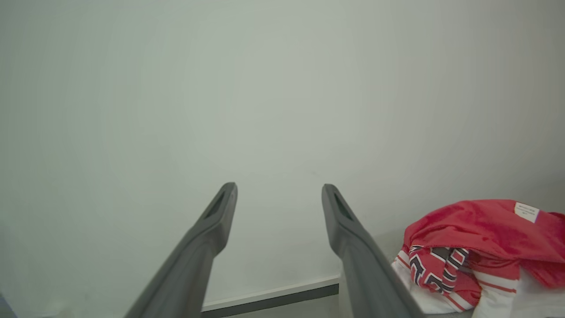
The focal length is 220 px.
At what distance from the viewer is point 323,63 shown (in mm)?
554

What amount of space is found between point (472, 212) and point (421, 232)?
2.61 inches

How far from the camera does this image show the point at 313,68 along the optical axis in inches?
21.92

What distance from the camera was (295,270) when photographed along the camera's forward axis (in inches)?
28.14

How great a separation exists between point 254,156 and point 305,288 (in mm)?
470

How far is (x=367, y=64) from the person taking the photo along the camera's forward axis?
552 mm

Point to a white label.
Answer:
(526, 212)

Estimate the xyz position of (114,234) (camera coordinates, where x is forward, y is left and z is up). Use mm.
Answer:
(681, 535, -184)

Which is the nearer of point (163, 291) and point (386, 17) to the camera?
point (163, 291)

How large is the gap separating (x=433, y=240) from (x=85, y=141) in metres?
0.852

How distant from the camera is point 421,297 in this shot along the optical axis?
0.877 feet

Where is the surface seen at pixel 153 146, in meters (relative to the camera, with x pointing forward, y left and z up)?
(0.612, 0.363, 0.088)

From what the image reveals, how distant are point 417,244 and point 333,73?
455 mm

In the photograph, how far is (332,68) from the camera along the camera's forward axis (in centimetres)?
55.6

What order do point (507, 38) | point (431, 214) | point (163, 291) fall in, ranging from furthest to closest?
point (507, 38)
point (431, 214)
point (163, 291)

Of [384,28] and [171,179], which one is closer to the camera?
[384,28]

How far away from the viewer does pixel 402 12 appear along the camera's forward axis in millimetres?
517

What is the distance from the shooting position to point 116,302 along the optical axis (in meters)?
0.749
